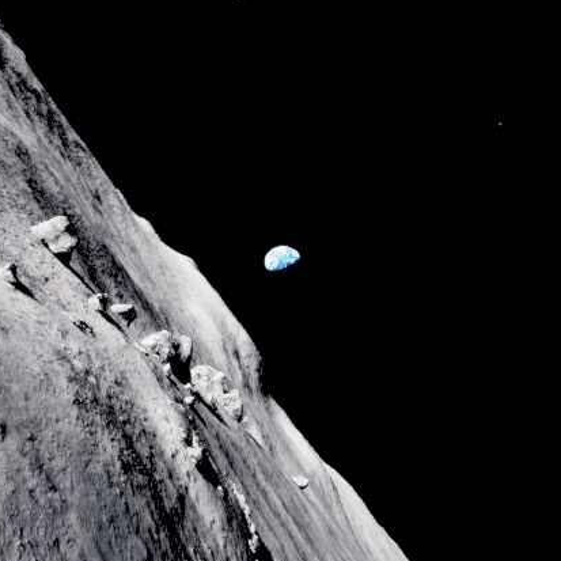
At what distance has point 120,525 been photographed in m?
14.0

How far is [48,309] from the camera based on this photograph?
3316cm

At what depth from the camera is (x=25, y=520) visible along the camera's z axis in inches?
369

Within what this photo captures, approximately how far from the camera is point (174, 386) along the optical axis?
57.9 metres

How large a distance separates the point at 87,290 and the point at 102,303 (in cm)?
695

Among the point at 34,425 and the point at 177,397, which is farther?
the point at 177,397

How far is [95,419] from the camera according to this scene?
2002 cm

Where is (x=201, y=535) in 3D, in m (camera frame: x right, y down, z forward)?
(-4.57, 14.58, 23.88)

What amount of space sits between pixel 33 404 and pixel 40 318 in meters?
14.8

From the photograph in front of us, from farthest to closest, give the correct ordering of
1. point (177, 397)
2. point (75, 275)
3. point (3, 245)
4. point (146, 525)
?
point (75, 275)
point (177, 397)
point (3, 245)
point (146, 525)

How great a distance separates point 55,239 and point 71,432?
165 feet

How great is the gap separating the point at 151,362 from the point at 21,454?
147 ft

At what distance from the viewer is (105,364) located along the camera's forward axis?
32220 millimetres

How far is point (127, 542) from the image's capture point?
44.3 ft

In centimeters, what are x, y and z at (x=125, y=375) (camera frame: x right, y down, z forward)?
(-1307, 806, 3545)

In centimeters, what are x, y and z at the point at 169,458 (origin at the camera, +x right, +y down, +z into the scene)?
(-778, 1234, 2910)

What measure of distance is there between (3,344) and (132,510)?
319 inches

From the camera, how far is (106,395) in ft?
82.8

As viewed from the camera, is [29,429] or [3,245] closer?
[29,429]

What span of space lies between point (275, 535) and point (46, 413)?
2057 inches

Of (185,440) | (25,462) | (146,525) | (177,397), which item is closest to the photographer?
(25,462)

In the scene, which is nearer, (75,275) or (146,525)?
(146,525)

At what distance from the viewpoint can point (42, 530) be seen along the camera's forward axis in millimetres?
9717
